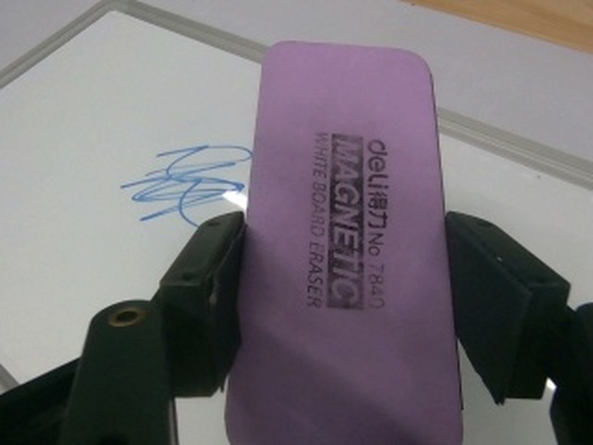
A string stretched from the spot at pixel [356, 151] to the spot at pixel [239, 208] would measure 13.7 cm.
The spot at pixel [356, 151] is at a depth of 9.5 cm.
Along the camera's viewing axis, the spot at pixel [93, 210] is 23.6 cm out.
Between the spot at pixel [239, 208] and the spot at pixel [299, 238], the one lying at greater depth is the spot at pixel [239, 208].
